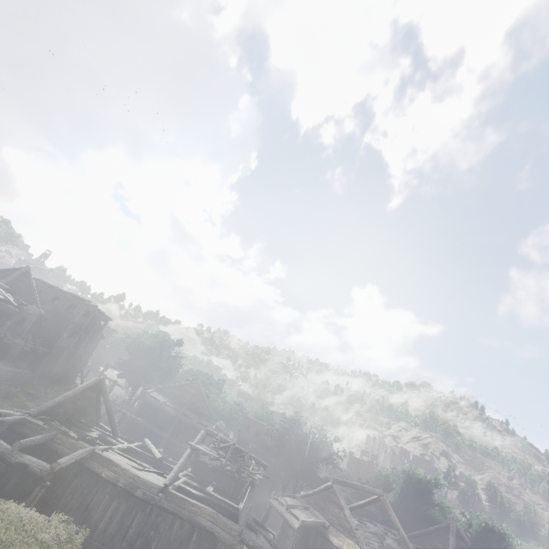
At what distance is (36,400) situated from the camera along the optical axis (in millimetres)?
26719

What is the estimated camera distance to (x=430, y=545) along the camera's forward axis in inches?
1023

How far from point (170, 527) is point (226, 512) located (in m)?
3.46

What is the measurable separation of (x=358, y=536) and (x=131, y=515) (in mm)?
14309

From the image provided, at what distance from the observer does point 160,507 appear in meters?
14.1

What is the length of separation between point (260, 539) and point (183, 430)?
2044 cm

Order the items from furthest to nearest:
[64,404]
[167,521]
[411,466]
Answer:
[411,466] → [64,404] → [167,521]

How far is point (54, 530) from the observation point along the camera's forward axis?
25.9 feet

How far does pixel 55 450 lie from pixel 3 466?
2372 millimetres

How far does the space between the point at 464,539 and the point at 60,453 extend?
32643 mm

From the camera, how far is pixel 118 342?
41.3 metres

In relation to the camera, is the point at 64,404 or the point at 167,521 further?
the point at 64,404

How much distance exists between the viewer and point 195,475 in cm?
2212

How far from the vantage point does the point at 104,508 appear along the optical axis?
13.9 m

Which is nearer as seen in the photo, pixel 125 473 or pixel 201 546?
pixel 201 546

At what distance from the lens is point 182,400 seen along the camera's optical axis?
34.0 metres

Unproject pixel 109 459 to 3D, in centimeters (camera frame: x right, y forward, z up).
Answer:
(-904, 1503, -1012)

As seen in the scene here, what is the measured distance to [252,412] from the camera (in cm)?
7662

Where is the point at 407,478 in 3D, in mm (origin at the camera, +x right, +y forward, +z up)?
(17110, 35438, -26301)

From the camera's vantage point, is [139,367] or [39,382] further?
[139,367]

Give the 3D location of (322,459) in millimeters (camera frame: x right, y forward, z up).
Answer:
(6058, 34312, -23107)

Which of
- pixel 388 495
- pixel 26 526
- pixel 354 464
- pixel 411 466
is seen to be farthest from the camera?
pixel 354 464

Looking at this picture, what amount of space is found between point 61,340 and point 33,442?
22.3 meters
